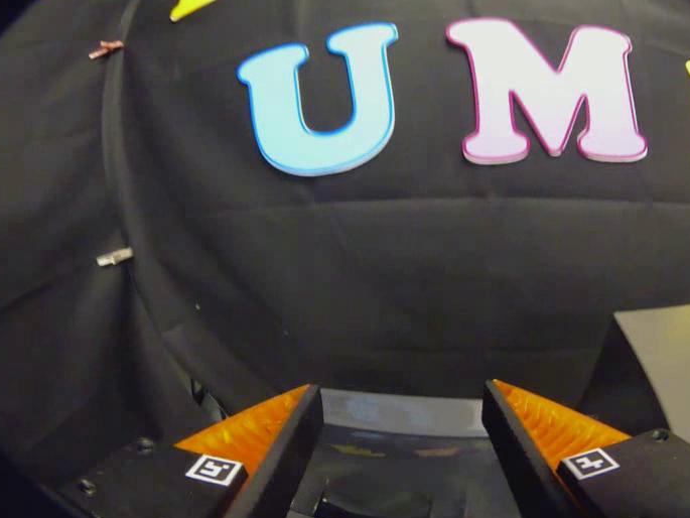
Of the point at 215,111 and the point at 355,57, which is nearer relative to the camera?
the point at 355,57

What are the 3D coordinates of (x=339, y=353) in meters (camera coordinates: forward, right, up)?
(0.777, -0.018, -0.262)

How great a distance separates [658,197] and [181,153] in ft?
3.381

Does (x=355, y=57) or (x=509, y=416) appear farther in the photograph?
(x=355, y=57)

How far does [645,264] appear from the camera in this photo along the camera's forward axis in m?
0.453

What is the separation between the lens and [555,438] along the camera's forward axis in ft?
0.256

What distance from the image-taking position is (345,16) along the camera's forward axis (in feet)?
1.506

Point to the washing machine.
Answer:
[395, 504]

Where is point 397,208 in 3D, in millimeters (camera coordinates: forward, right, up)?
(584, 93, 106)

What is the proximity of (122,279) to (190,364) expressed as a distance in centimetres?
35.8

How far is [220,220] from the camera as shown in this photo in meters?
0.725

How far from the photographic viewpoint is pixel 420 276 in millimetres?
624

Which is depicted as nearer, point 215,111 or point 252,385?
point 215,111

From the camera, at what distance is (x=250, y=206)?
68.3 centimetres

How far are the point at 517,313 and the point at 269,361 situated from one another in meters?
0.663

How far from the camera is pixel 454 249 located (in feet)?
1.902

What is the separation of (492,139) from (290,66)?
0.413 meters

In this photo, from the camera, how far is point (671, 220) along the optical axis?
39.8cm
